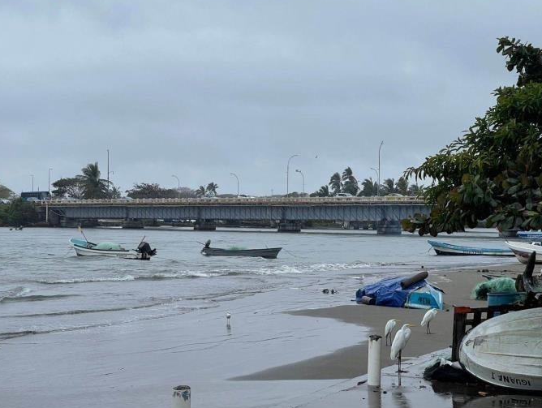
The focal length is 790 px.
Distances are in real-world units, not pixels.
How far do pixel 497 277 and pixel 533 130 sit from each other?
57.8 feet

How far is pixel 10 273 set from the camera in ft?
152

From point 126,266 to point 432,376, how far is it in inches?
1737

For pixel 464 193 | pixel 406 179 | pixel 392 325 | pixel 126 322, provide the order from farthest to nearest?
pixel 126 322 > pixel 392 325 > pixel 406 179 > pixel 464 193

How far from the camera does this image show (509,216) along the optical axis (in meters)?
8.82

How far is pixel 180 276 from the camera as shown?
146 feet

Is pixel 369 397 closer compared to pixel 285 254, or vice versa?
pixel 369 397

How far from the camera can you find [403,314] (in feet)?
73.0

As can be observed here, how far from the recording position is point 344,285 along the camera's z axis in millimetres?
36052

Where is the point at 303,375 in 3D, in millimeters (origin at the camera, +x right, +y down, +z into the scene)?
(548, 2939, 13442)

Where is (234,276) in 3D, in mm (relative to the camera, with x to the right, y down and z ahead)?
(-2118, 4237, 46174)

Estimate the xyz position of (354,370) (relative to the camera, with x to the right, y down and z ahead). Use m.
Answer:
(1.45, 2.90, 13.70)

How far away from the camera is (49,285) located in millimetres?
38637

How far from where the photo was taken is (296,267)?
55.5 metres

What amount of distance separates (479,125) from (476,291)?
15.6 m

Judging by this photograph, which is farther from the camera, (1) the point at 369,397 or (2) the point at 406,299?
(2) the point at 406,299

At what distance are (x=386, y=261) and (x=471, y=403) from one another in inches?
2164

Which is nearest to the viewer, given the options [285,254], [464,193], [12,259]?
[464,193]

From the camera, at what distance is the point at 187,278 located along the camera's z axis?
4354 cm

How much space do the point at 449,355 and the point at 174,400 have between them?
274 inches

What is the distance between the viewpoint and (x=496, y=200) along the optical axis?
9.32 m

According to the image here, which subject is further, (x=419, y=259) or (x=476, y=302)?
(x=419, y=259)

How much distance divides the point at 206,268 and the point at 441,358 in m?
42.3
